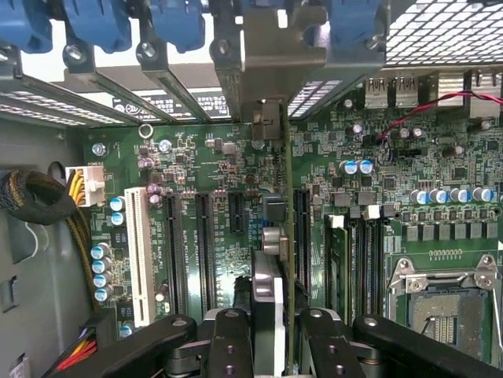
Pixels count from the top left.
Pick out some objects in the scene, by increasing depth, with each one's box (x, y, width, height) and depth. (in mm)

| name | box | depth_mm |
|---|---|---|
| blue plastic latch | [64, 0, 68, 54] | 72 |
| blue plastic latch | [0, 0, 53, 54] | 72 |
| blue plastic latch | [325, 0, 55, 50] | 74 |
| blue plastic latch | [150, 0, 55, 54] | 74 |
| black cable bundle | [0, 170, 97, 140] | 138 |
| red wire | [378, 92, 125, 47] | 153 |
| red wire | [57, 341, 40, 30] | 179 |
| white power connector | [65, 165, 40, 42] | 180 |
| green motherboard | [85, 102, 418, 263] | 197 |

